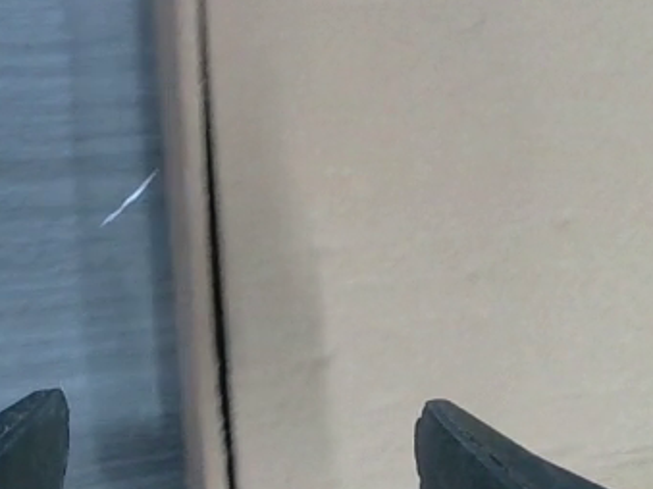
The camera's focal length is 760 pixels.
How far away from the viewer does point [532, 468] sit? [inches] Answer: 4.1 inches
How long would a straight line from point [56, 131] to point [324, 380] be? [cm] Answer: 12.0 centimeters
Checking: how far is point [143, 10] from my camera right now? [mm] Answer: 251 millimeters
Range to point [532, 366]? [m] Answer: 0.229 meters
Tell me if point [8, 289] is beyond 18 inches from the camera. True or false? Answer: false
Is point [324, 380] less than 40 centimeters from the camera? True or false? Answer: true
